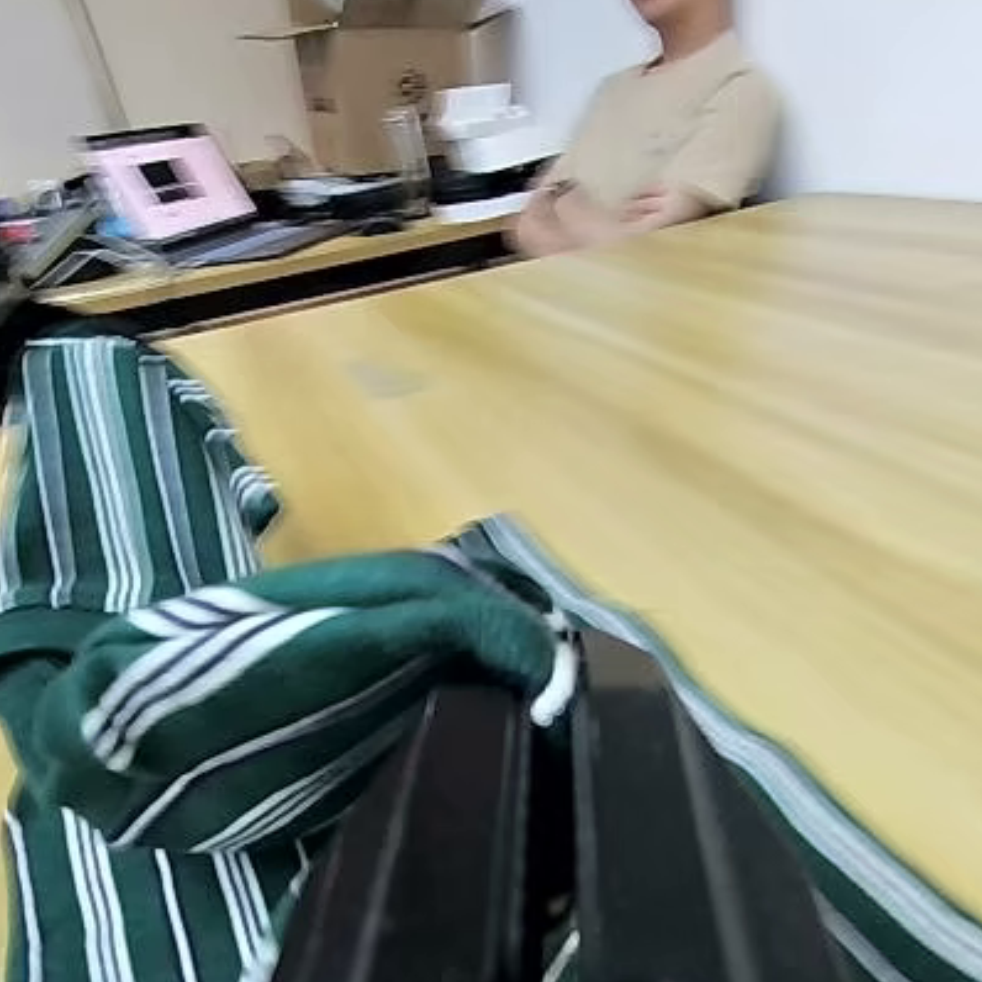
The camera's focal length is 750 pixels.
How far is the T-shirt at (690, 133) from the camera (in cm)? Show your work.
Actual size: about 33.8 cm
Edges: (567, 179), (778, 102)
Size in the image = sqrt((778 - 567)^2 + (179 - 102)^2) = 225 px
Depth = focal length * actual size / size in the image = 750 * 33.8 / 225 = 112.7 cm
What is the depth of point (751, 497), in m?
0.367
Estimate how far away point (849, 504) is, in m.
0.348
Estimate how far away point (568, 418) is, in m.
0.484
